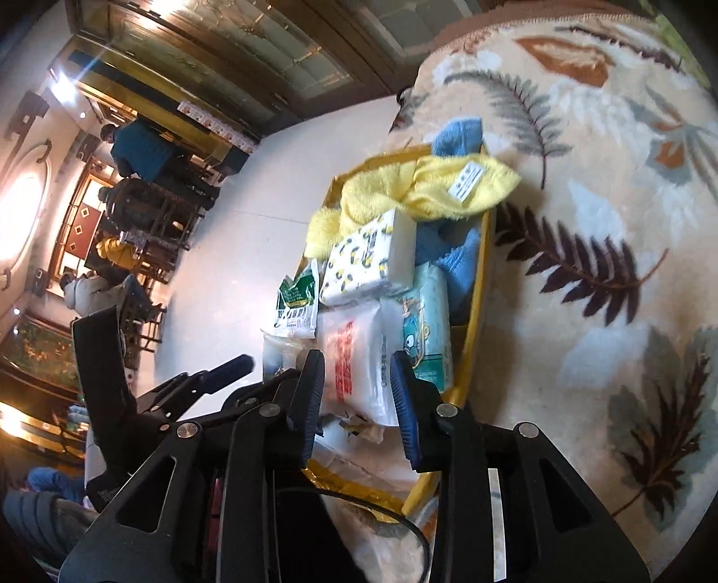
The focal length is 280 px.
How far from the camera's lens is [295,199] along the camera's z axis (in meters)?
1.311

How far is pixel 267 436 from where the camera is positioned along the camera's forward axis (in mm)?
69

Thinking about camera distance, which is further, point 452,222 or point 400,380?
point 452,222

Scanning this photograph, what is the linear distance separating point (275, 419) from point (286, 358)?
145mm

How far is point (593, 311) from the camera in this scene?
0.447 feet

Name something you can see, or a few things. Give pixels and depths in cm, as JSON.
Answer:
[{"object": "yellow-rimmed box", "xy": [480, 269], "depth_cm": 15.4}, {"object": "teal wipes pack", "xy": [426, 328], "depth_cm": 14.7}, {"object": "yellow towel", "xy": [404, 189], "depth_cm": 20.0}, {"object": "blue cloth", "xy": [453, 265], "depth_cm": 16.1}, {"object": "lemon-print tissue pack", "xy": [368, 256], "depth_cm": 16.8}, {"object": "green sachet", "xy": [296, 296], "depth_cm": 24.7}]

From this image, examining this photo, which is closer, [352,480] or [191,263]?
[352,480]

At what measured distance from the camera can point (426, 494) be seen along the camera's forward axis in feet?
0.445

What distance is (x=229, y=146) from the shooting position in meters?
2.139

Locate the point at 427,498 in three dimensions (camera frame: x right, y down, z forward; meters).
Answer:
(0.047, 0.137, 0.141)

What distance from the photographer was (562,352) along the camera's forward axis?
0.477 ft

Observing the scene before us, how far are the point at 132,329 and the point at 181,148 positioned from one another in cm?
201.1

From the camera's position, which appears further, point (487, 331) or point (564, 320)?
point (487, 331)

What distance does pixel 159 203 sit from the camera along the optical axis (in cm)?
219.3

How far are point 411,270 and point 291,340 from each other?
0.380ft

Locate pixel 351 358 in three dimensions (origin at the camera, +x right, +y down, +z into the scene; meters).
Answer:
(-0.003, 0.042, 0.172)

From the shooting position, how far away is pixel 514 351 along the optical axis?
0.553 ft

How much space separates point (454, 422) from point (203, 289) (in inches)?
80.45
